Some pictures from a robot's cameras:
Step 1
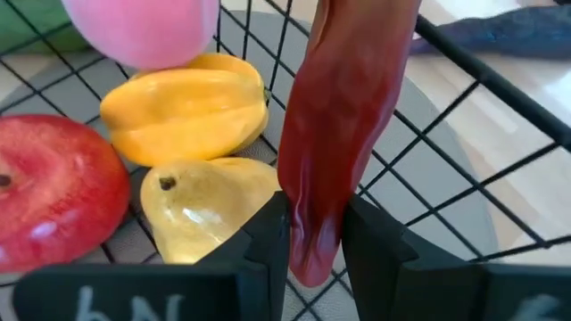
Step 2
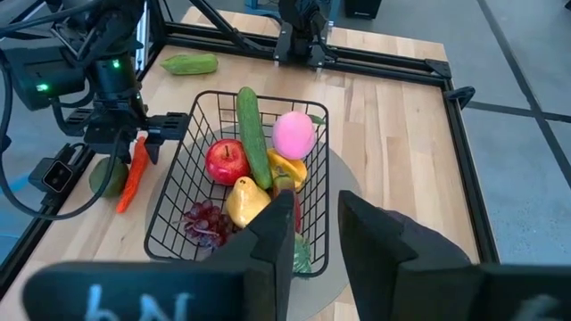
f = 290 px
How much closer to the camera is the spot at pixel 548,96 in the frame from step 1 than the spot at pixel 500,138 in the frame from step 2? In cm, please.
161.0 cm
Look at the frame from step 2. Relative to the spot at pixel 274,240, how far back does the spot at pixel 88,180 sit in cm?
41.3 cm
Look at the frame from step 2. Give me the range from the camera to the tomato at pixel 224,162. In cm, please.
47.8 cm
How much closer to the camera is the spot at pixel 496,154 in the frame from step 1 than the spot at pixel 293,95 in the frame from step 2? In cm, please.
46.1 cm
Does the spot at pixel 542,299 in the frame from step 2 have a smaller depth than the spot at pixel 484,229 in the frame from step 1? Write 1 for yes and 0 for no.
1
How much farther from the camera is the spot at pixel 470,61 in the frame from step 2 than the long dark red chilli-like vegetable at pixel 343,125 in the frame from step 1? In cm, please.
223.8 cm
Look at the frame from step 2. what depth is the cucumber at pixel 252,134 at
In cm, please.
46.3 cm
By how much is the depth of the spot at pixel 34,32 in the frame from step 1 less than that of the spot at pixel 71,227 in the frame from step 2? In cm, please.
25.6 cm
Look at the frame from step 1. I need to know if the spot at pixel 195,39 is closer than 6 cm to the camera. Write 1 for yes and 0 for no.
0
